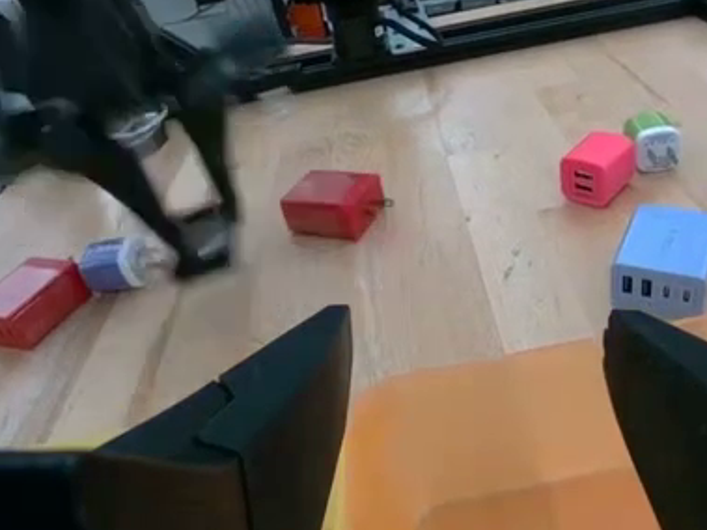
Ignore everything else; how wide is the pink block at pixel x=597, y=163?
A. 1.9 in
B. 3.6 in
A
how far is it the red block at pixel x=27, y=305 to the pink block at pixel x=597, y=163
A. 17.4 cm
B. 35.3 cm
B
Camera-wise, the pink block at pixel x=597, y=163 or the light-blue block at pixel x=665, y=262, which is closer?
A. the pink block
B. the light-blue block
B
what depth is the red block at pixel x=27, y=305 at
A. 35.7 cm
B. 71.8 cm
A
